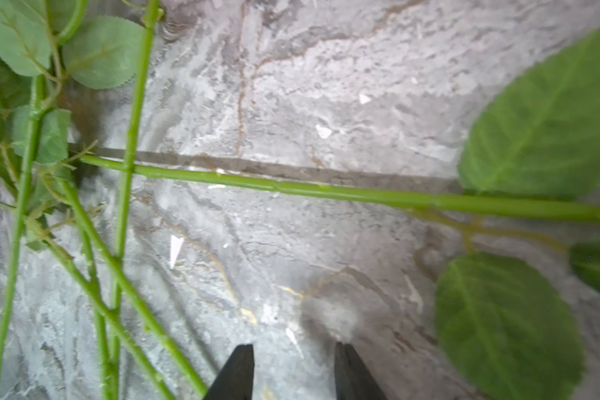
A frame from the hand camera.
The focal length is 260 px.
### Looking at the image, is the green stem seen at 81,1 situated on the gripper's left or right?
Left.

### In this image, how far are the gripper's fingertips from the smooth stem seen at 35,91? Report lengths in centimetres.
Around 19.9 centimeters.

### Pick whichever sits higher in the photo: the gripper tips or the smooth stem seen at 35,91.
The smooth stem seen at 35,91.

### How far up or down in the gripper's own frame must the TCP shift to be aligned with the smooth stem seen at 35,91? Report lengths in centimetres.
7.9 centimeters up.

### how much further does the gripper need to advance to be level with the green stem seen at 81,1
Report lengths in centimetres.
Around 10.4 centimeters.

